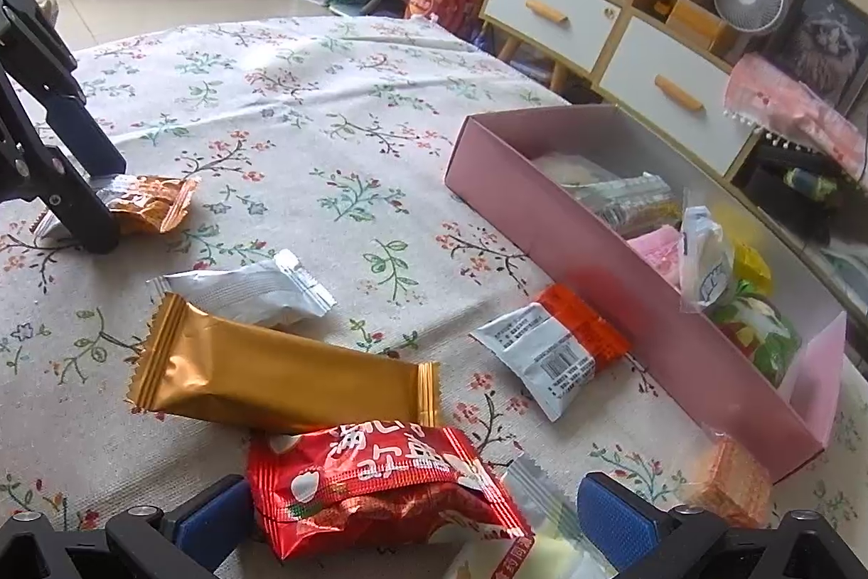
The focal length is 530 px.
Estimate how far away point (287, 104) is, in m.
0.313
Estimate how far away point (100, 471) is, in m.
0.139
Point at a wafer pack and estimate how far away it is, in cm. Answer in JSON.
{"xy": [729, 479], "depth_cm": 19.2}
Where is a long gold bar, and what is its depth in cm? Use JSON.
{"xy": [281, 373], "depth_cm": 16.1}
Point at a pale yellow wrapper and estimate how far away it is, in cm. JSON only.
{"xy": [529, 565], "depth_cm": 15.3}
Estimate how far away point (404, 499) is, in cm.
13.5
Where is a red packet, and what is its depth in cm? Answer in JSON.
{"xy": [380, 486], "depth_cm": 13.5}
